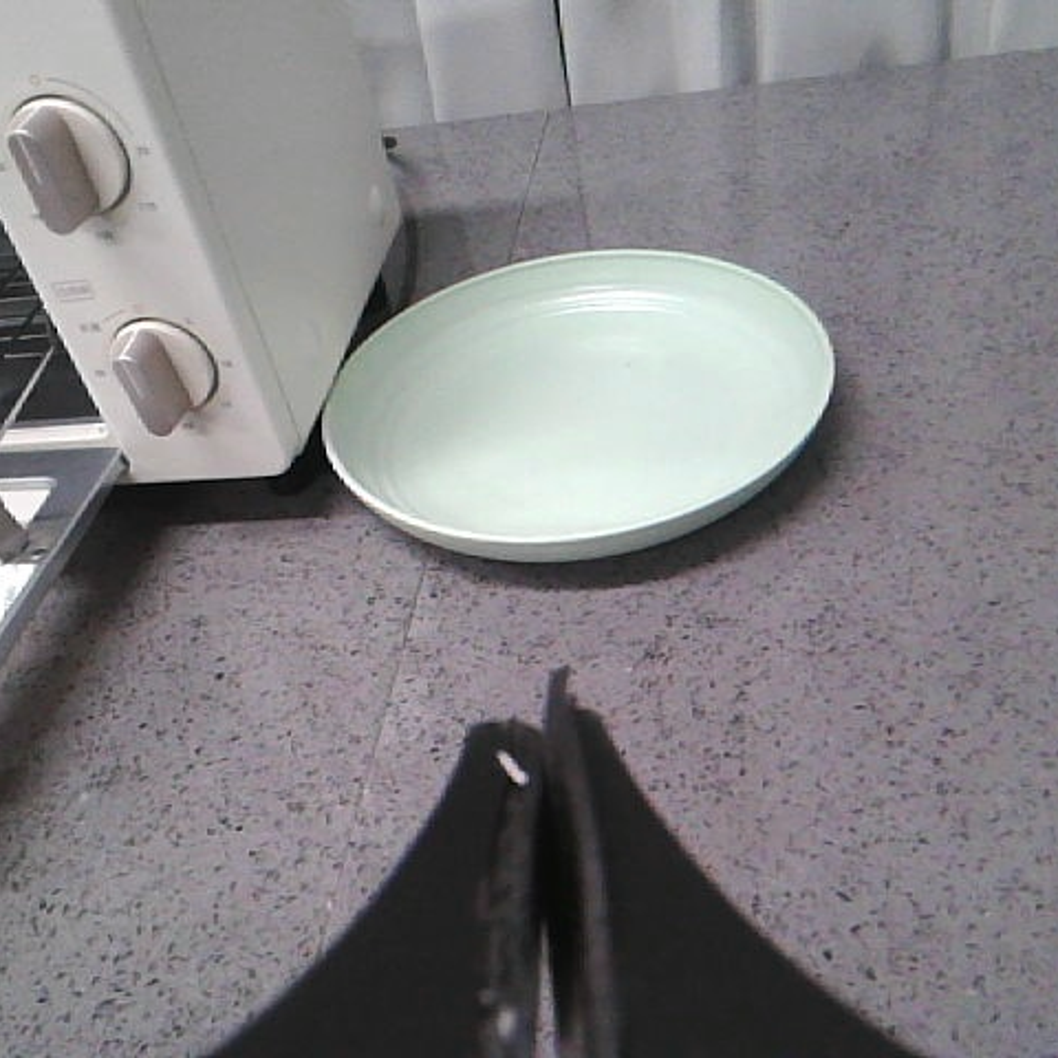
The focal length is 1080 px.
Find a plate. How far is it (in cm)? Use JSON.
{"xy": [576, 406], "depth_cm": 44.6}
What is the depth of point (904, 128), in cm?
60.9
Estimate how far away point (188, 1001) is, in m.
0.28
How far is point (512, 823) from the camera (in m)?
0.09
